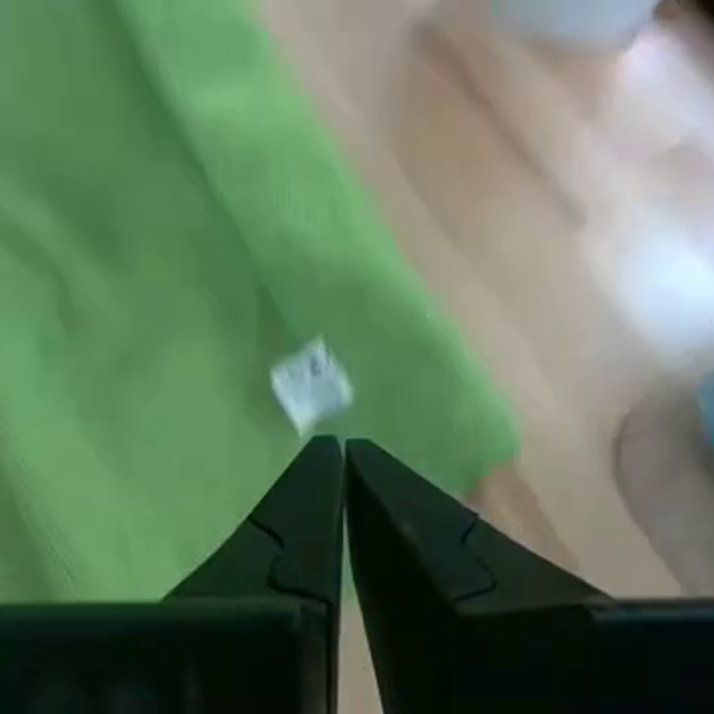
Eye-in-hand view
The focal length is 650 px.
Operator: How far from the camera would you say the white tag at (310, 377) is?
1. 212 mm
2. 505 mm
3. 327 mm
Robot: 1
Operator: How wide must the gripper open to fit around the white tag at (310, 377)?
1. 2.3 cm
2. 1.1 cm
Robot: 1
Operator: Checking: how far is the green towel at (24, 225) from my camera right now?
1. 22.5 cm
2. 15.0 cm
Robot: 1
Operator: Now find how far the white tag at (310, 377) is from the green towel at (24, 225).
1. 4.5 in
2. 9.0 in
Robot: 1
